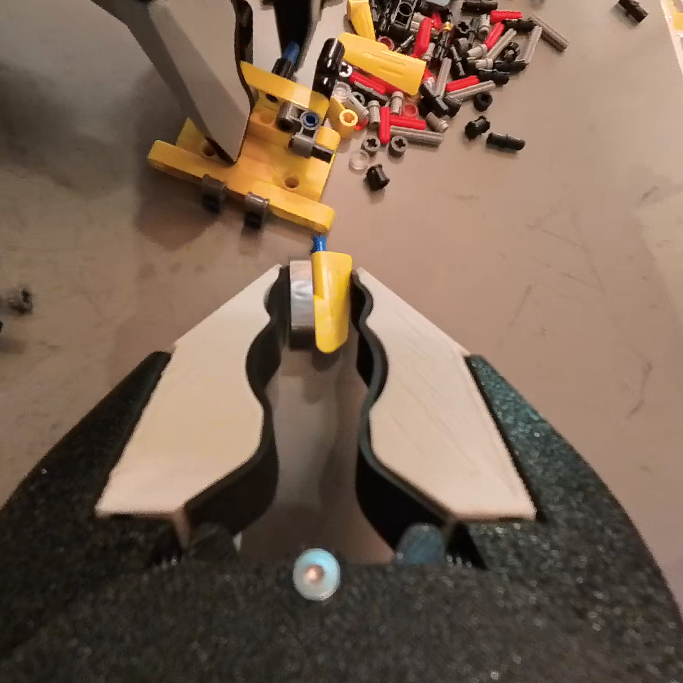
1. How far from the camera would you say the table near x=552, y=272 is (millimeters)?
Looks like 179 millimeters.
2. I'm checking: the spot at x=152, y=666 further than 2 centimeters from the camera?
yes
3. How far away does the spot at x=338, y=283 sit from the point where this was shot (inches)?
It's roughly 6 inches from the lens.
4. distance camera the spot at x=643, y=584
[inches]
About 2 inches from the camera.
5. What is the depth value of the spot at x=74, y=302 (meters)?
Roughly 0.14 meters from the viewpoint.
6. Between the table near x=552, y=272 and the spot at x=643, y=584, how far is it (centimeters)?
Around 14 centimeters, point to point.
